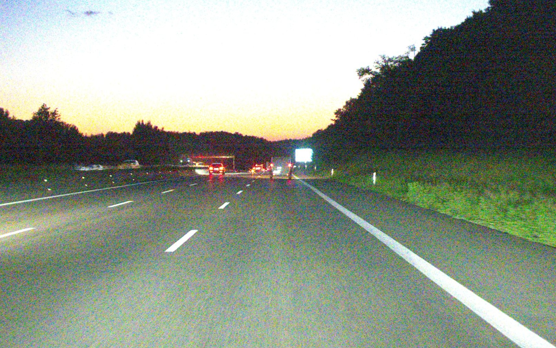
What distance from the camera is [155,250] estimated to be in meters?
19.7

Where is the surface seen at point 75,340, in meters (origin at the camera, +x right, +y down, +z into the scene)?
(-1.71, 1.39, 10.12)

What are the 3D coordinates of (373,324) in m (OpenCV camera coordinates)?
(0.89, 1.40, 11.18)

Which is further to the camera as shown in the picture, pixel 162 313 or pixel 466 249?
pixel 466 249

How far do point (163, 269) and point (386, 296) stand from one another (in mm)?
4122

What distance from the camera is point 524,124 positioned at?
64.3m

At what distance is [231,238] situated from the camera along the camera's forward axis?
23295 mm

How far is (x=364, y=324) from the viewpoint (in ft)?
36.8

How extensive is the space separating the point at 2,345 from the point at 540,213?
19798 millimetres

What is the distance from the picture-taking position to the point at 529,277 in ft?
52.3

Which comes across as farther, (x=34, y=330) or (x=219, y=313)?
(x=219, y=313)

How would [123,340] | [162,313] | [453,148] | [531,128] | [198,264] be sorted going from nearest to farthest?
[123,340], [162,313], [198,264], [531,128], [453,148]

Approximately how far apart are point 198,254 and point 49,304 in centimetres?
659

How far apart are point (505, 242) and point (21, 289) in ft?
39.2

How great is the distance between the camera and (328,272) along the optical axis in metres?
16.3

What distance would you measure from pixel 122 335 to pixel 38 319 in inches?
50.2

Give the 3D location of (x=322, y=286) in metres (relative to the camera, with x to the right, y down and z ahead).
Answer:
(0.53, 1.36, 14.53)

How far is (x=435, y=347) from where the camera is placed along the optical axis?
32.7 ft

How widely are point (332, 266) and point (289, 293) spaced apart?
3.56 metres

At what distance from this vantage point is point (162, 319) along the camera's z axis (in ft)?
37.5

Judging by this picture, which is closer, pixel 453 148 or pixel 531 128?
pixel 531 128

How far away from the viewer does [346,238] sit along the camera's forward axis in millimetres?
23751

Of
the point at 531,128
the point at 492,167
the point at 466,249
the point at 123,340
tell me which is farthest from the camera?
the point at 531,128
